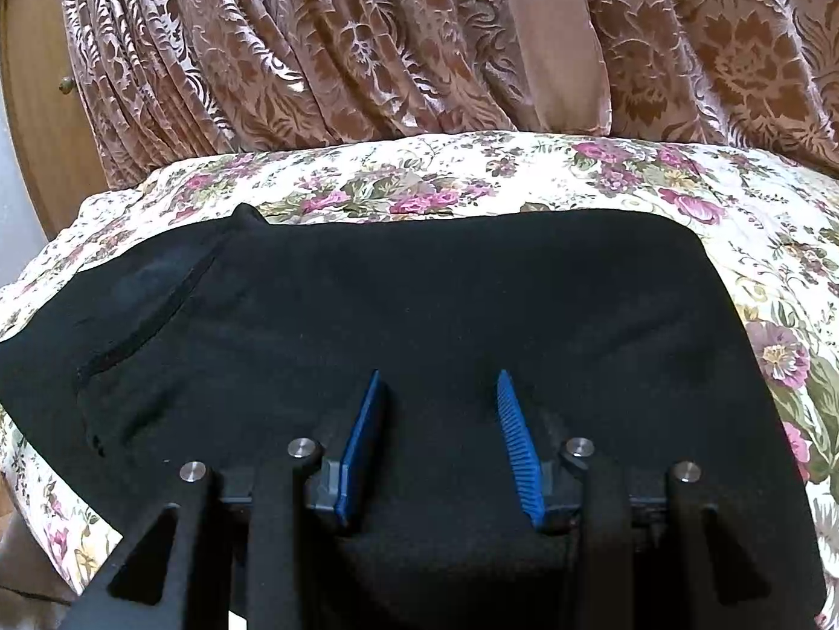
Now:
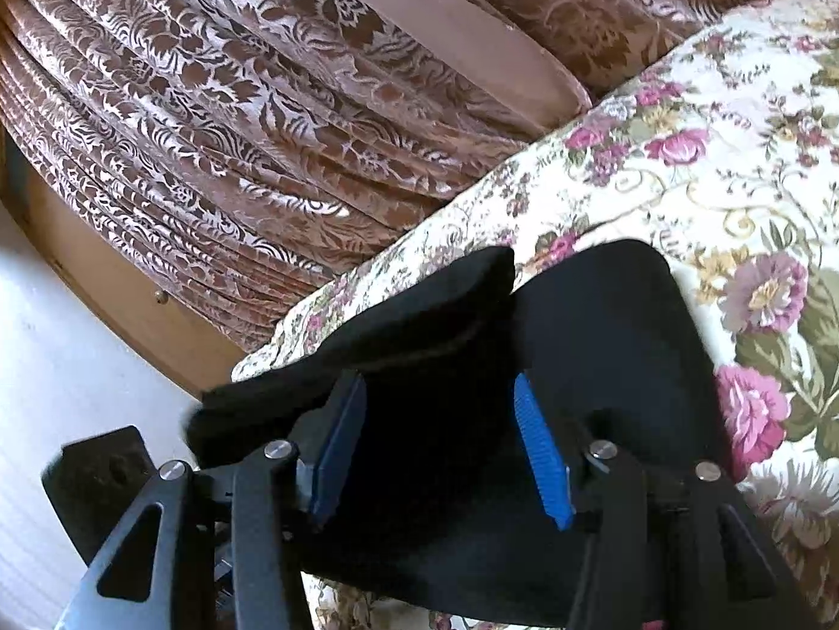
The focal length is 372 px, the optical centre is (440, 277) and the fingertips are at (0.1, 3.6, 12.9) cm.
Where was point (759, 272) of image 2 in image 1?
[768, 336]
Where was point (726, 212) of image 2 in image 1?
[738, 275]
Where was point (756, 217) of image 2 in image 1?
[767, 293]
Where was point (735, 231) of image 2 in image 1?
[751, 292]
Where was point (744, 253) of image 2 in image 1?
[754, 314]
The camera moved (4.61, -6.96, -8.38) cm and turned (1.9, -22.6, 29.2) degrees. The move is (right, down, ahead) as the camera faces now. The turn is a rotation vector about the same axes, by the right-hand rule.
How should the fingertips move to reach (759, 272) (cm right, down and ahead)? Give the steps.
Same point in image 1: (768, 336)
Lens distortion: too large to triangulate
Depth: about 14.9 cm
Right of the camera: about 17.7 cm
Down from the camera: about -0.3 cm
Offset = (right, down, depth) - fingertips = (17.7, -0.3, 14.9) - (0.1, 3.6, 12.9) = (17.6, -3.9, 2.0) cm
Between the fingers? no
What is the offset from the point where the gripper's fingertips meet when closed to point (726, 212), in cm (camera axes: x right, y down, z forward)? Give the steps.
Same point in image 1: (738, 275)
Lens distortion: too large to triangulate
Depth: about 19.0 cm
Right of the camera: about 19.0 cm
Down from the camera: about -4.3 cm
Offset = (right, down, depth) - fingertips = (19.0, -4.3, 19.0) - (0.1, 3.6, 12.9) = (18.9, -7.9, 6.1) cm
Between the fingers? no
